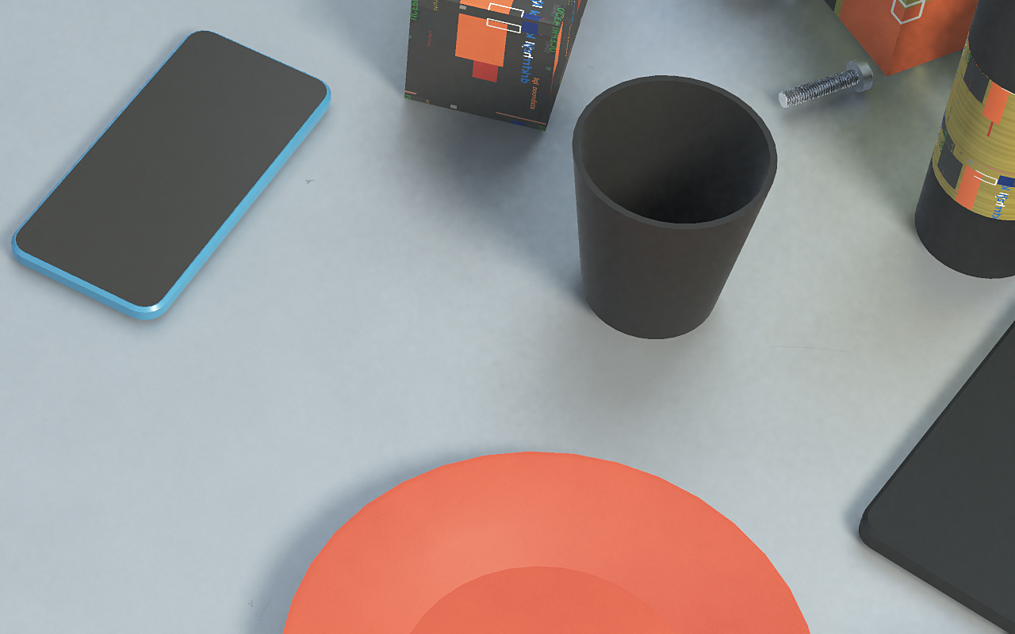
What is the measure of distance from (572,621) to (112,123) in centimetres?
32.0

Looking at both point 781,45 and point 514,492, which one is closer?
point 514,492

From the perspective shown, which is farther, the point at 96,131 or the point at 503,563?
the point at 96,131

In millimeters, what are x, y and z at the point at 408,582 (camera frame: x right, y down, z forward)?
(-39, 105, 1081)

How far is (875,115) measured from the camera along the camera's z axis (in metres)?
1.271

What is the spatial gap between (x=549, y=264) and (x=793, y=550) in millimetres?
175

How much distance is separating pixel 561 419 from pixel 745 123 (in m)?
0.146

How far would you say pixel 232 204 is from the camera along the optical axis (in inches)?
47.09

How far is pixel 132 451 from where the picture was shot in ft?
3.676

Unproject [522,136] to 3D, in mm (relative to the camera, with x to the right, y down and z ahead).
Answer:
(7, -82, 1246)

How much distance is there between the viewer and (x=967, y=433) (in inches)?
45.07

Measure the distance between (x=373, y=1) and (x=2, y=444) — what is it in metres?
0.301

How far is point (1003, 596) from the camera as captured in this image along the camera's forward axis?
3.594ft

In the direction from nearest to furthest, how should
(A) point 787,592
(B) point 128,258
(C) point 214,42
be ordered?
1. (A) point 787,592
2. (B) point 128,258
3. (C) point 214,42

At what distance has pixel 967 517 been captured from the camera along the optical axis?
1118 millimetres

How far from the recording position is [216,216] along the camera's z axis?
119.1 centimetres

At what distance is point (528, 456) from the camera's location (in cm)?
111.0
